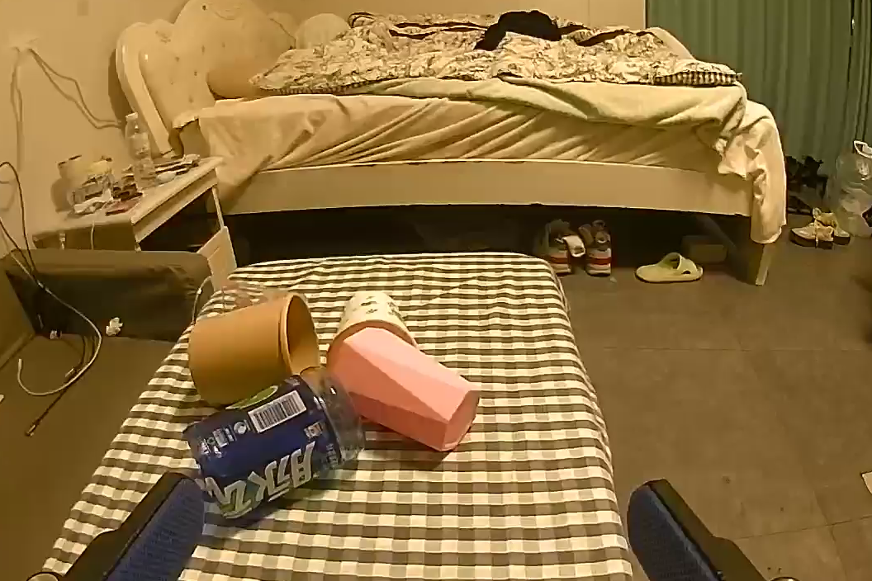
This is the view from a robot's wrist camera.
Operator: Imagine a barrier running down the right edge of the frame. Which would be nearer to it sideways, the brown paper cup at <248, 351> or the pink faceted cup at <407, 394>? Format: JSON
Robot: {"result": "the pink faceted cup"}
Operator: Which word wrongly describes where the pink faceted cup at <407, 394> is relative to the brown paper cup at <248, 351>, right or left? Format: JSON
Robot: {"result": "left"}
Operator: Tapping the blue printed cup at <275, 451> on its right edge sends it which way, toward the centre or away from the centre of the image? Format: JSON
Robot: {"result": "away from the centre"}
